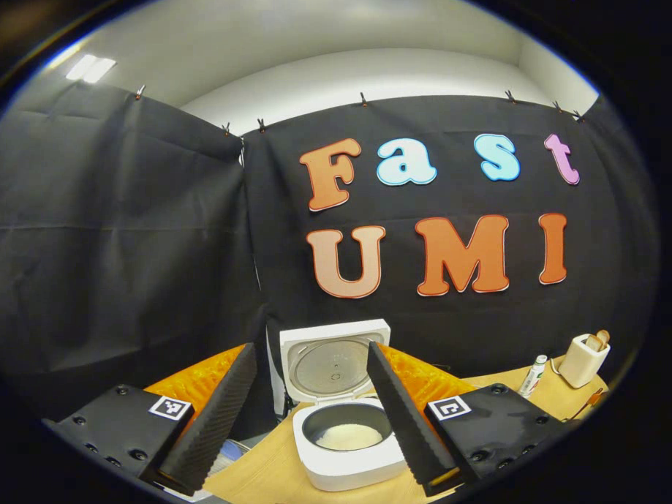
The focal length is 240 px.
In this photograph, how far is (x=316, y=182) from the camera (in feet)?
3.103

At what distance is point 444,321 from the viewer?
79.1cm

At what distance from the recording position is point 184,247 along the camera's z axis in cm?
68.5

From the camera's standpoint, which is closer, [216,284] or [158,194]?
[158,194]

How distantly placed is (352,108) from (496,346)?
1.328 m

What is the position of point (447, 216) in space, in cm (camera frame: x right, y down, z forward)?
(41.6, -14.8, 78.7)

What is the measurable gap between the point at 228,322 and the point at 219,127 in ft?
3.679

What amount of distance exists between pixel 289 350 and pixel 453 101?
1230 millimetres

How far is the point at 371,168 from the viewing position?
87.7 cm

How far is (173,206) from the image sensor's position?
65.9 cm

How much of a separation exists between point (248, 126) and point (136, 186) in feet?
2.575

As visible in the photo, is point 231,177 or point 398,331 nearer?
point 398,331

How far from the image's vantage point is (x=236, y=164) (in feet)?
3.332

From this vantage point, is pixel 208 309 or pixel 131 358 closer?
pixel 131 358

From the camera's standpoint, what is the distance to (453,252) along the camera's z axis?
779 mm

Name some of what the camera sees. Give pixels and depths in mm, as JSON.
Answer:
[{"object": "white rice cooker", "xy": [344, 424], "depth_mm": 448}]

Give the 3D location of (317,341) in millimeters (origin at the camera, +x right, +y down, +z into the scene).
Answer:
(-32, 195, 416)

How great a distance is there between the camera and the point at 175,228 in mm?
660
